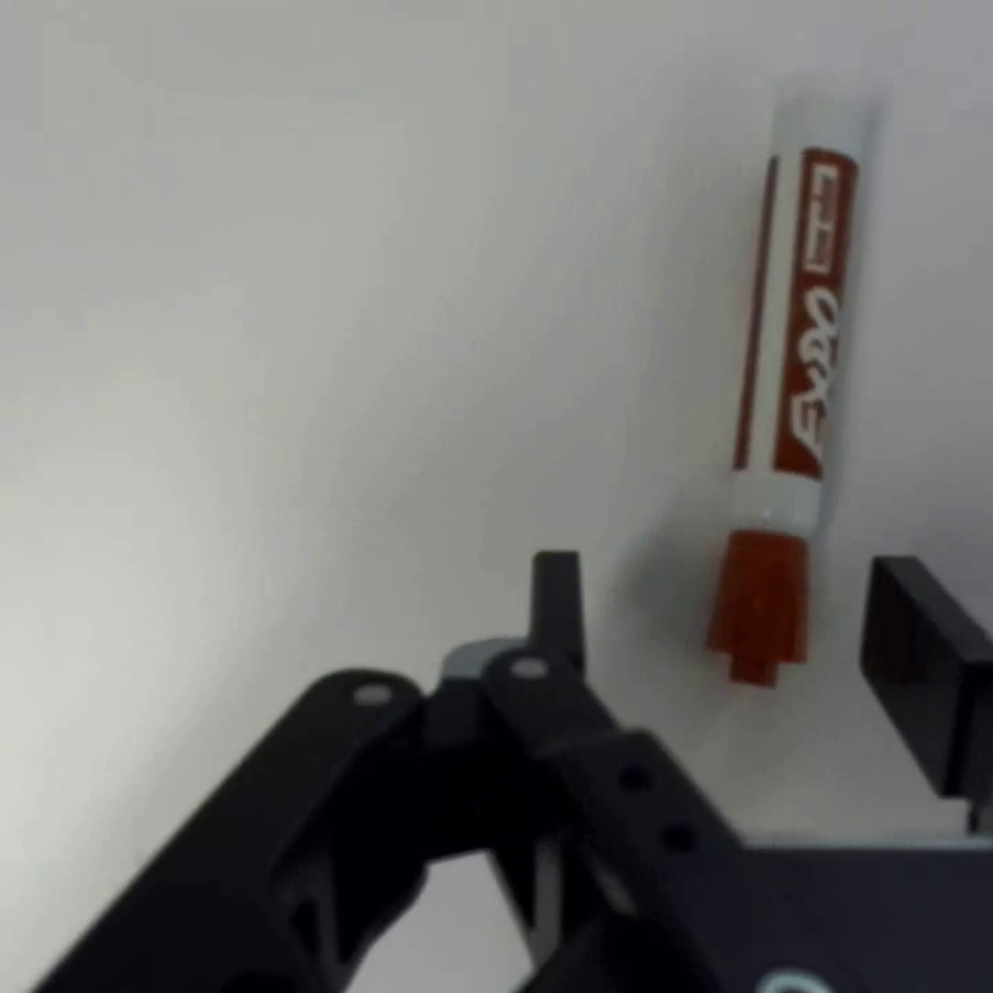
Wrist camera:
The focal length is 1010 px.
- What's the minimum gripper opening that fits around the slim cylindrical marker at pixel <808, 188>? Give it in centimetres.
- 1.7 centimetres
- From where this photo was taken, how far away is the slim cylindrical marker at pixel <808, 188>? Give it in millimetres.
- 202 millimetres
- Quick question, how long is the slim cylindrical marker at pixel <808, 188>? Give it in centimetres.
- 12.5 centimetres
